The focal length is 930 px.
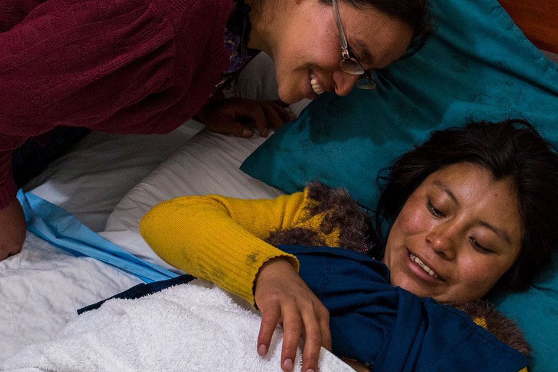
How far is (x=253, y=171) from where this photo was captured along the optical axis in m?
1.76

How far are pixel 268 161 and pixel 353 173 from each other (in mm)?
175

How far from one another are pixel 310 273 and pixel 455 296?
22 centimetres

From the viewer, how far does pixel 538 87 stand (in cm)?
162

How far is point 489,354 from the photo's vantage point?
1.30 m

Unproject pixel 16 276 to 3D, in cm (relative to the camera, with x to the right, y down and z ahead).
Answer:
(-45, 16, 162)

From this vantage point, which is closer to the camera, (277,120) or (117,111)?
(117,111)

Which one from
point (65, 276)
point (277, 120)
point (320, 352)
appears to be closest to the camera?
point (320, 352)

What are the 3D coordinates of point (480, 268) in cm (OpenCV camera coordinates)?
(30, 12, 137)

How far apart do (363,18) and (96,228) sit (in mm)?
771

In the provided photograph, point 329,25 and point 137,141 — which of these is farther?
point 137,141

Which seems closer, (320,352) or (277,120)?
(320,352)

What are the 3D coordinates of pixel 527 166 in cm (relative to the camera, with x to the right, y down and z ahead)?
(38, -3, 141)

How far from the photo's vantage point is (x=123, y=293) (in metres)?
1.45

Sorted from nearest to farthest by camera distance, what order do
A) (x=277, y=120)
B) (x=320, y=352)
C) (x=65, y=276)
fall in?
(x=320, y=352) → (x=65, y=276) → (x=277, y=120)

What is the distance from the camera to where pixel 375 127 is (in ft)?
5.45

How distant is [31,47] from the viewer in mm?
1324

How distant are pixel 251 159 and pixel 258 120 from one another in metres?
0.16

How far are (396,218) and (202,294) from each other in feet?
1.13

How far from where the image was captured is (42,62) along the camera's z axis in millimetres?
1326

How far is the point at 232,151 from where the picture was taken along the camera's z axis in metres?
1.86

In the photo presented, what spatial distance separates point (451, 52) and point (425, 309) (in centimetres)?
53

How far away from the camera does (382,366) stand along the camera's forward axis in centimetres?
129
